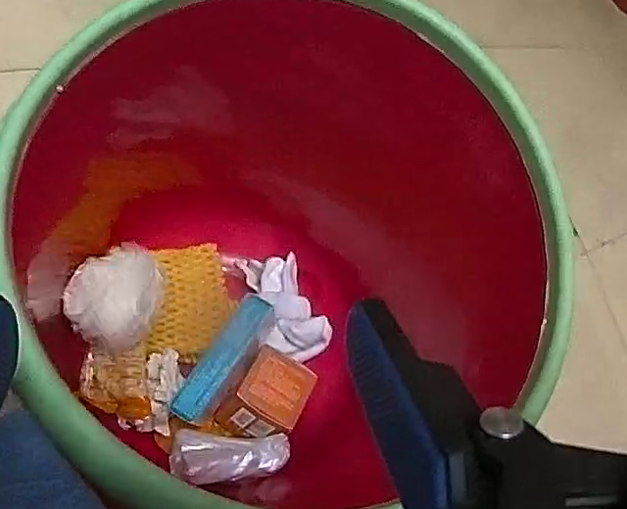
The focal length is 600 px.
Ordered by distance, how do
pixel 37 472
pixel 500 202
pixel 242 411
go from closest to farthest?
pixel 37 472
pixel 500 202
pixel 242 411

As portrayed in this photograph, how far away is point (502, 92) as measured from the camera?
26.8 centimetres

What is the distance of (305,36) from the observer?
0.288 m

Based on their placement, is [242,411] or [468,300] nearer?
[468,300]

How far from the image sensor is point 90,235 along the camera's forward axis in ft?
1.206

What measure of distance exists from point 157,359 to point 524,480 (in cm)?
33.6

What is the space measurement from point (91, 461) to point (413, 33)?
0.759ft

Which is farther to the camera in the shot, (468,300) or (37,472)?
(468,300)

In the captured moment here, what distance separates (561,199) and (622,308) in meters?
0.965

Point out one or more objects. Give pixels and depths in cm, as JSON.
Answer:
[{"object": "trash-filled bin", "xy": [97, 49], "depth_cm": 22.7}]

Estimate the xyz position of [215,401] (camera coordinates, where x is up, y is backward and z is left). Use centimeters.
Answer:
(-9.2, -36.3, 5.8)

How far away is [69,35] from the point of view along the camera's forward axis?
32.74 inches

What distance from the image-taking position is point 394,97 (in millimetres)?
308

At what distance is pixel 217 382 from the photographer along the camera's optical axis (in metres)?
0.357

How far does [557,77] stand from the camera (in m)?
1.334

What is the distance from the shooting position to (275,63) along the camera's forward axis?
30.1 centimetres

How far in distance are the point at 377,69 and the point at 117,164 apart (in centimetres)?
15.4

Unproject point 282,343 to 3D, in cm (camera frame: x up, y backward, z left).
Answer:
(-6.2, -42.3, 2.0)
